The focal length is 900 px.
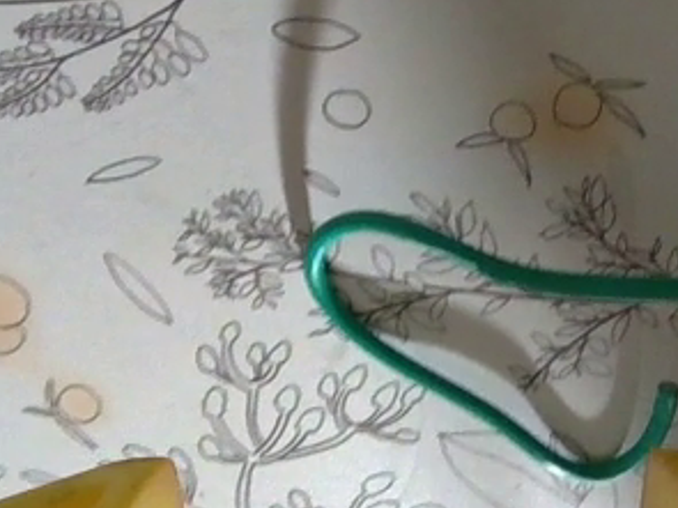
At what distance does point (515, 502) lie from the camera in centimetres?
14.7

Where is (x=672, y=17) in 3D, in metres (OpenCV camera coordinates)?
(0.044, -0.031, 0.114)

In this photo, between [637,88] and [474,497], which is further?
[474,497]

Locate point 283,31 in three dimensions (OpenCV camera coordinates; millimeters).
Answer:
(-7, -30, 119)

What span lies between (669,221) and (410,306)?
0.040m

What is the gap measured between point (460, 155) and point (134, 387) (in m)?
0.062

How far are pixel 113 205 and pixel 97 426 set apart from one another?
0.038m

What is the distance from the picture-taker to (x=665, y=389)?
137 millimetres

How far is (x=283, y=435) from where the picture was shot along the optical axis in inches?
5.71

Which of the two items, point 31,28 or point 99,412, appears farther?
point 99,412

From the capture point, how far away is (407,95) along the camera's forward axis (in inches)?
4.77

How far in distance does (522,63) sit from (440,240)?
2.8 cm

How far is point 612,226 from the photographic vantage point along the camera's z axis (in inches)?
4.99

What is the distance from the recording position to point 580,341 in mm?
135

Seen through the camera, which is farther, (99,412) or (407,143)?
(99,412)

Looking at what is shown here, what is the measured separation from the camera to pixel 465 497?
0.148m

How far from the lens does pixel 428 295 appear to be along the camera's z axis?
133 mm

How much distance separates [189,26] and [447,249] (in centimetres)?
4.8

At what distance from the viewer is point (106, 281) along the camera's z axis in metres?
0.136

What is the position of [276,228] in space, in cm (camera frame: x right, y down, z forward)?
(-0.9, -0.4, 13.1)
